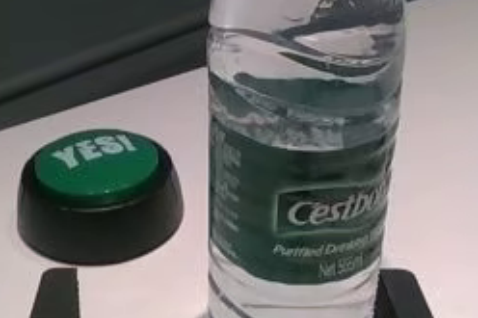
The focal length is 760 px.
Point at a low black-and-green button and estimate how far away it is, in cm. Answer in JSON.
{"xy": [99, 191], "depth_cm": 35.4}
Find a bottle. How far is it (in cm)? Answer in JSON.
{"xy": [307, 0], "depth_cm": 21.2}
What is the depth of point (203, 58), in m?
1.060
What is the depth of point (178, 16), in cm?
102.0
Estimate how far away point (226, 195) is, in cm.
24.9
